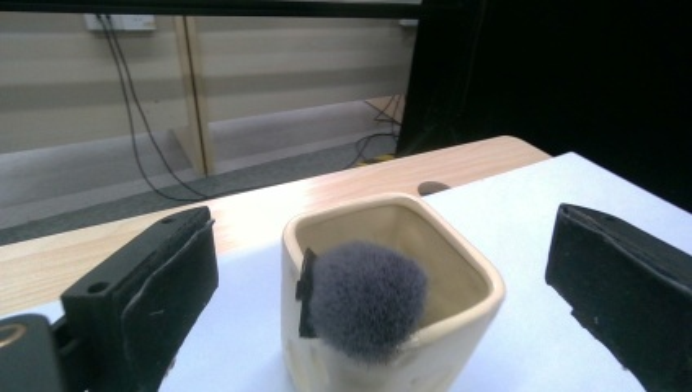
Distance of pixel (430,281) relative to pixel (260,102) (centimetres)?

133.7 centimetres

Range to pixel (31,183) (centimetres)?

113.4 centimetres

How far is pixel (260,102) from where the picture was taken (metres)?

1.405 metres

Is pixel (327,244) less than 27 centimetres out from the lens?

Yep

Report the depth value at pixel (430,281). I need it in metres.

0.196 metres

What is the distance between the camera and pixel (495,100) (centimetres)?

123.3 centimetres

